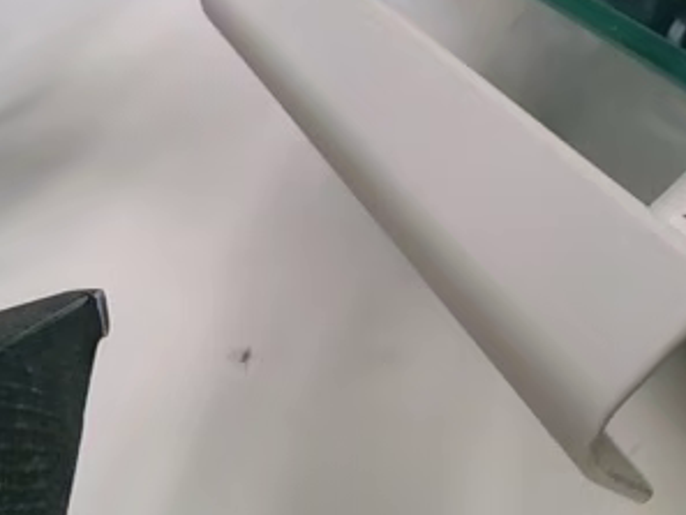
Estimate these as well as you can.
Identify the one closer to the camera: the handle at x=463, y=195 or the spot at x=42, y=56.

handle at x=463, y=195

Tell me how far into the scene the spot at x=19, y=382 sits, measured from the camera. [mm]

80

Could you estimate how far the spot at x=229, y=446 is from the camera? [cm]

25.6

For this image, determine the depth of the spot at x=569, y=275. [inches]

3.6

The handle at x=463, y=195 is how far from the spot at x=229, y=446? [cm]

17.0

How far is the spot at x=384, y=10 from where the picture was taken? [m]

0.127

